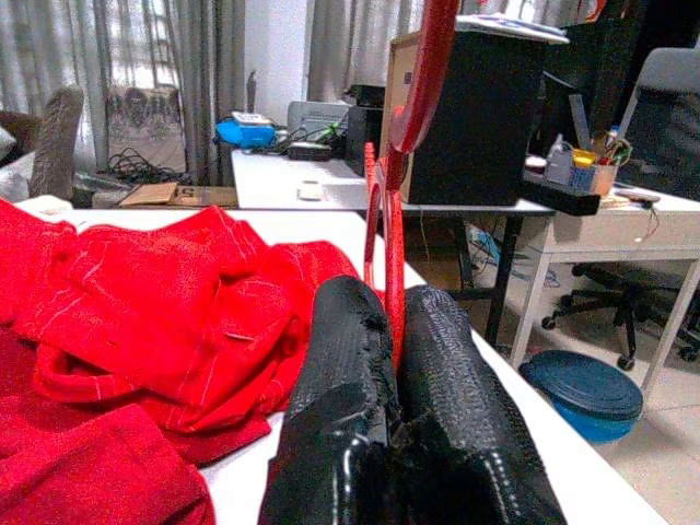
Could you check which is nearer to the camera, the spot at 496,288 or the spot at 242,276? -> The spot at 242,276
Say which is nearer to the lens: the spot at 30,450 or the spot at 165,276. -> The spot at 30,450
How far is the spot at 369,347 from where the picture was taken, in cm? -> ~6.7 centimeters
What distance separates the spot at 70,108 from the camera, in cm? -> ~129.4 centimeters
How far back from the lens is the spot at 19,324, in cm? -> ~23.6 centimeters
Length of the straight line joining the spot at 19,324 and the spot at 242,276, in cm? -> ~17.2 centimeters
